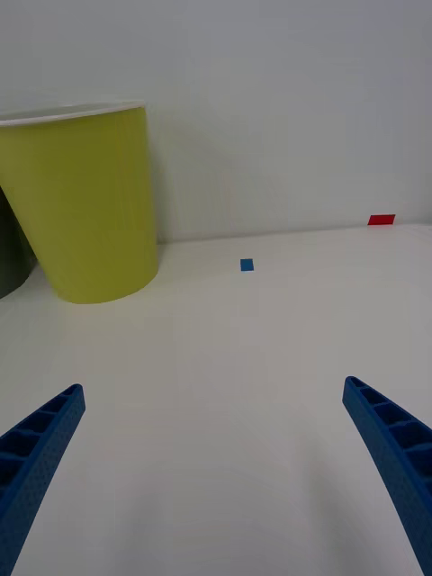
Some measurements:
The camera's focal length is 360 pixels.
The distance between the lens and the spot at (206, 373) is 35 cm.
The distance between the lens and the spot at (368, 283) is 46 cm.
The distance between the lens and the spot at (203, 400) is 32 cm.
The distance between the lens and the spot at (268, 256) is 55 cm.
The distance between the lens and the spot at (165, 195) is 59 cm.
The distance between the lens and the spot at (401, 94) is 50 cm.
